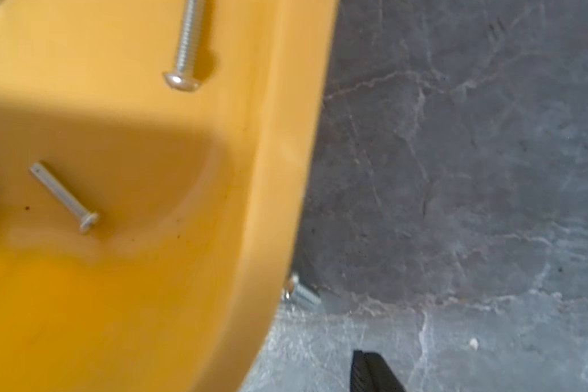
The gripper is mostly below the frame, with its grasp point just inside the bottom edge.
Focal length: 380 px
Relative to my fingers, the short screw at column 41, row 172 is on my left.
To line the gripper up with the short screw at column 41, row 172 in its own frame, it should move 0.066 m left and 0.040 m up.
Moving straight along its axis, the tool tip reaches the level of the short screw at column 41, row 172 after 0.031 m.
